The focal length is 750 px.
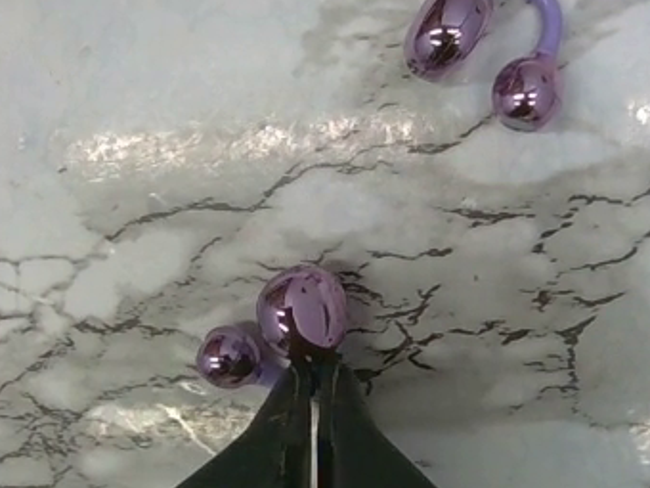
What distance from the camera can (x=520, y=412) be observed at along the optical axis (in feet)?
0.48

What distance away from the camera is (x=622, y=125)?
13.5cm

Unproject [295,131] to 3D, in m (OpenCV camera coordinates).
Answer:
(-0.006, -0.022, 0.151)

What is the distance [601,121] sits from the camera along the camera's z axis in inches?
5.35

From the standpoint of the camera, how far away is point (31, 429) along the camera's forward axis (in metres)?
0.18

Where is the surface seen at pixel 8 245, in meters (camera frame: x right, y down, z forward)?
(-0.071, 0.001, 0.171)

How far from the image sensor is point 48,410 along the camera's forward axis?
0.570ft

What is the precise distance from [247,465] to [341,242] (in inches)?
2.53

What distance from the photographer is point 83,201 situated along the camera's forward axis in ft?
0.54

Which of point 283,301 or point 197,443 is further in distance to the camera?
point 197,443

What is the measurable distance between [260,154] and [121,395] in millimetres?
63

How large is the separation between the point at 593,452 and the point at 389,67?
84 mm

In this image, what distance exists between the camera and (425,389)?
15.0cm

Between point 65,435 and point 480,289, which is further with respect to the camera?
point 65,435

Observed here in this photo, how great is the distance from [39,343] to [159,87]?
65mm

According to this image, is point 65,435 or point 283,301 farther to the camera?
point 65,435

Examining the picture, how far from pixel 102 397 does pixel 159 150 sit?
0.06 metres

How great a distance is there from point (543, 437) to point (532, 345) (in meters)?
0.02

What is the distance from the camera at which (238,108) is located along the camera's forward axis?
0.503ft

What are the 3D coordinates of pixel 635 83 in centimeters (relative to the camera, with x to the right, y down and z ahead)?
(5.6, -2.9, 13.4)

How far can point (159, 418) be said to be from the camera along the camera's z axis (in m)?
0.17

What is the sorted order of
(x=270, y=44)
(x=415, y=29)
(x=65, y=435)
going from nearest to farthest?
1. (x=415, y=29)
2. (x=270, y=44)
3. (x=65, y=435)

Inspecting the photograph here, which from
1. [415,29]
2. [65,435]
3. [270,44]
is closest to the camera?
[415,29]
